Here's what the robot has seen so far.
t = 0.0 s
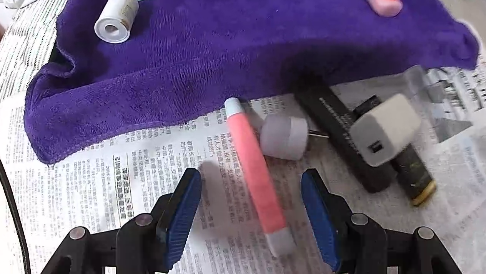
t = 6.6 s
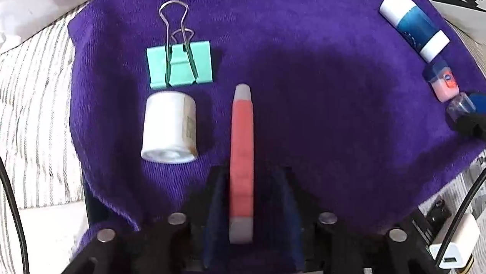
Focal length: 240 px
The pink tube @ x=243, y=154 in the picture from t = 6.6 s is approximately 0.5 inches in width.
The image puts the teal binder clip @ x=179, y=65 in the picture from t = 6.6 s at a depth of 5.6 inches.
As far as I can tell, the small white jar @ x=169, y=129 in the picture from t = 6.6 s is 4.3 inches from the camera.
